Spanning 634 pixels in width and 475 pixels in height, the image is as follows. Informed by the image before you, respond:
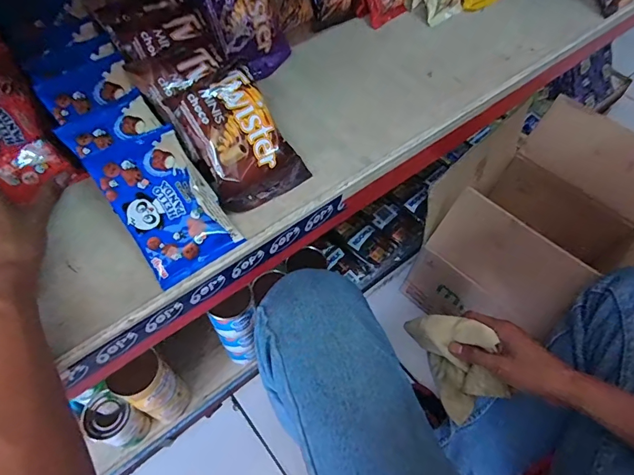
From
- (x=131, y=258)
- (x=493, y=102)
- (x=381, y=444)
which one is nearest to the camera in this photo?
(x=381, y=444)

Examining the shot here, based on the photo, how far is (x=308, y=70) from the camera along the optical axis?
0.54 metres

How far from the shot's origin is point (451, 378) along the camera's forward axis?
1.757 ft

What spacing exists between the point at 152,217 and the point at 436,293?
591 mm

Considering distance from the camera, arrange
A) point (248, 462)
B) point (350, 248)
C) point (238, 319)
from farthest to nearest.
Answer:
point (248, 462) → point (350, 248) → point (238, 319)

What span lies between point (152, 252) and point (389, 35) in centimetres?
44.7

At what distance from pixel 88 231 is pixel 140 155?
9.3 cm

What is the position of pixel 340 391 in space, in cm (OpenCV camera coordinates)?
(2.0, 12.8, 34.4)

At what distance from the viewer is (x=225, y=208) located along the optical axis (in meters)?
0.43

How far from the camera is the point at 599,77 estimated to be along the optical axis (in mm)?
1125

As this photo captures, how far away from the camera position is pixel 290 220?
42.8cm

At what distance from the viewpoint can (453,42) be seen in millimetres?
609

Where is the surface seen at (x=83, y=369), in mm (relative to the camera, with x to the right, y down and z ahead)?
(-205, 116, 363)

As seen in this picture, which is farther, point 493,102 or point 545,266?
point 545,266

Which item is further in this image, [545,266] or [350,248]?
[350,248]

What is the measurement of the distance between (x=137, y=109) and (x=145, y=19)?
0.369 feet

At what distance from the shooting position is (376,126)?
520 millimetres

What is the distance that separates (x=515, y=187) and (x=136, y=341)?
0.87m

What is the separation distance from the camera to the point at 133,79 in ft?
1.44

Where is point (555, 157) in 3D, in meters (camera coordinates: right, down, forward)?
(0.488, -0.163, 0.845)

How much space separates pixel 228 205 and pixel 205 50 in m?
0.18

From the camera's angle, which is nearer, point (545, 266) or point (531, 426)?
point (531, 426)

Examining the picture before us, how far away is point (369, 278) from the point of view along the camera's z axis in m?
0.81
